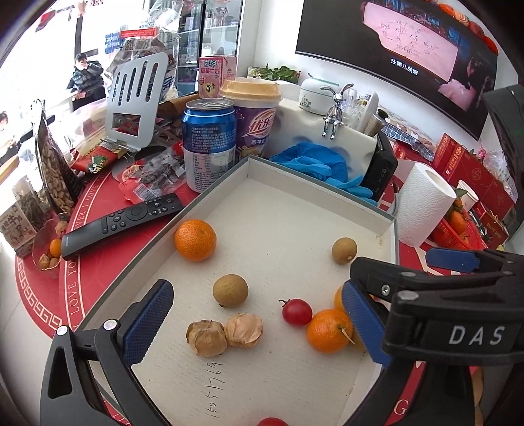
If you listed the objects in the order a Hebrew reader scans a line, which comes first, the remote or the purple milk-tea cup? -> the purple milk-tea cup
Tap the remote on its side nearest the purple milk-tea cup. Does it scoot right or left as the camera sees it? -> left
